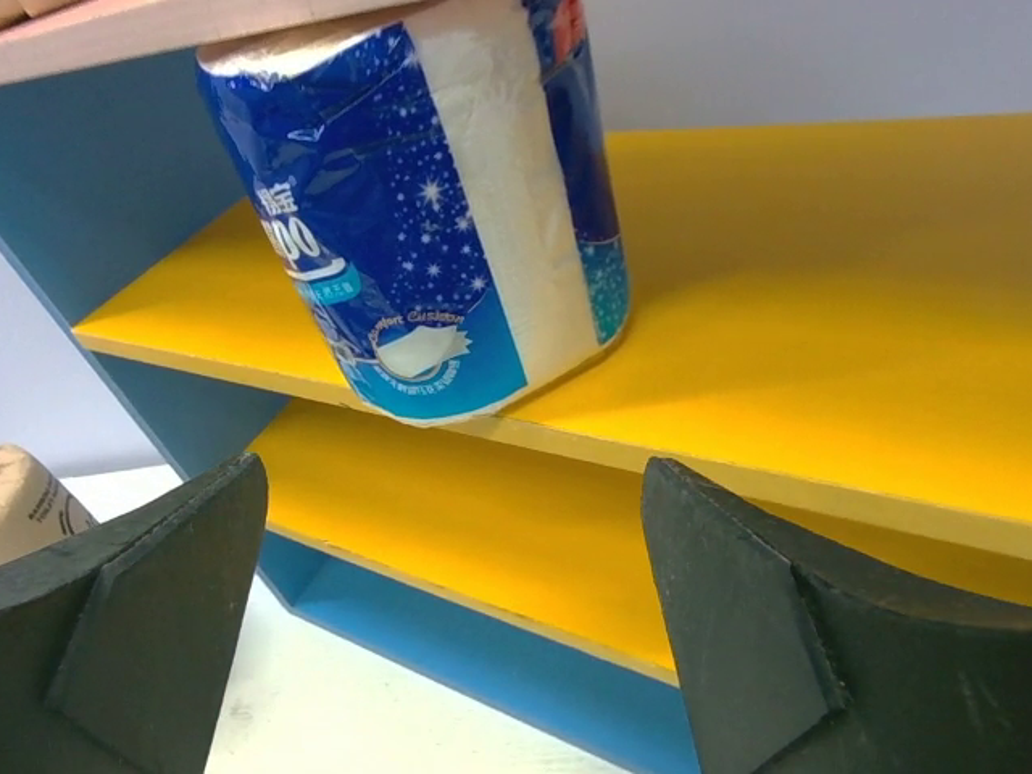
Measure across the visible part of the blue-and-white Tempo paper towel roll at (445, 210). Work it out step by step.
Actual size ~ 9.6 cm
Opposite edges: (273, 244), (607, 179)
Size in the image = sqrt((607 - 273)**2 + (244 - 179)**2) = 340 px
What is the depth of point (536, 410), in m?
0.21
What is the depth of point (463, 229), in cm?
18.0
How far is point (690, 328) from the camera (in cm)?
22.3
